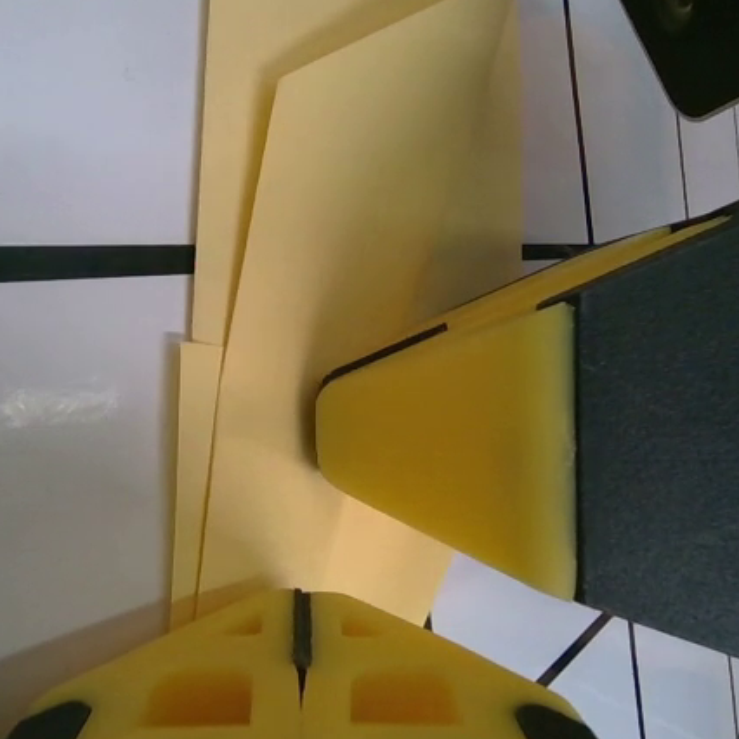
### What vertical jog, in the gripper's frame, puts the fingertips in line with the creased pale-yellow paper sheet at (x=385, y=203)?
You'd move 4.5 cm up.

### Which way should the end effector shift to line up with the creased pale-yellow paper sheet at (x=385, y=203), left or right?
Right, judging by the image.

